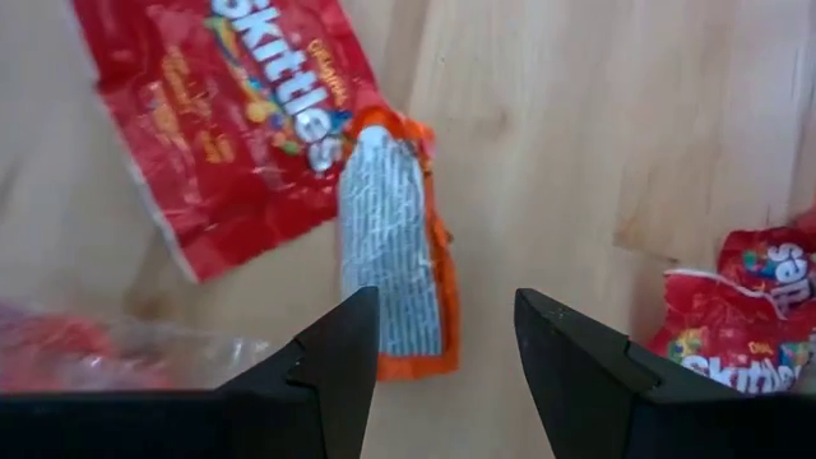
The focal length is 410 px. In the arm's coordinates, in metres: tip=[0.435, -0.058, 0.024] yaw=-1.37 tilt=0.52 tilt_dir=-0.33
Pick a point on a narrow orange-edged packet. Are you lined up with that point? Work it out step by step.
Narrow orange-edged packet: at (395, 255)
Where the gripper would land: (441, 303)
Offset right in the image ≈ -0.013 m
Offset up in the image ≈ 0.013 m
Image right, in the arm's axes = (cos(yaw), sin(yaw)) = (cos(-1.37), sin(-1.37)) = (0.199, -0.980)
Image up, in the arm's axes = (-sin(yaw), cos(yaw)) = (0.980, 0.199)
Move = offset right * image right + offset up * image up = -0.013 * (0.199, -0.980) + 0.013 * (0.980, 0.199) = (0.010, 0.015) m
New position = tip + move = (0.435, -0.058) + (0.010, 0.015) = (0.445, -0.043) m
Length of the move = sqrt(0.010^2 + 0.015^2) = 0.018 m
Lined up (within 0.02 m)? 0.018 < 0.02, so yes
